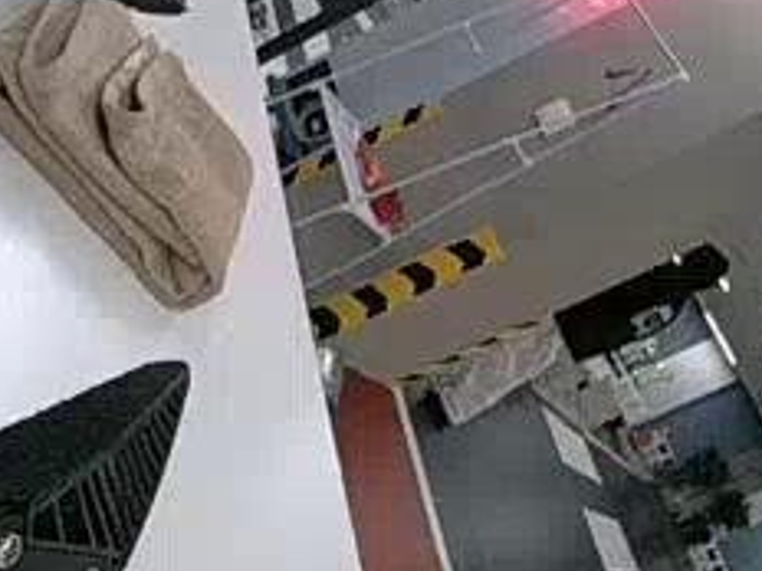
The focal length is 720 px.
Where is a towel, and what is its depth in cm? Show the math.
Position in the image: (77, 86)
Edges: (17, 24), (233, 244)
Apparent size = sqrt((233 - 17)**2 + (244 - 24)**2) = 308 px
True size ~ 20.5 cm
Depth = focal length * true size / apparent size = 720 * 20.5 / 308 = 47.9 cm
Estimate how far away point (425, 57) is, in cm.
286.7
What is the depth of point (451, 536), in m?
3.19
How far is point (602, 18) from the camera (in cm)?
269.4
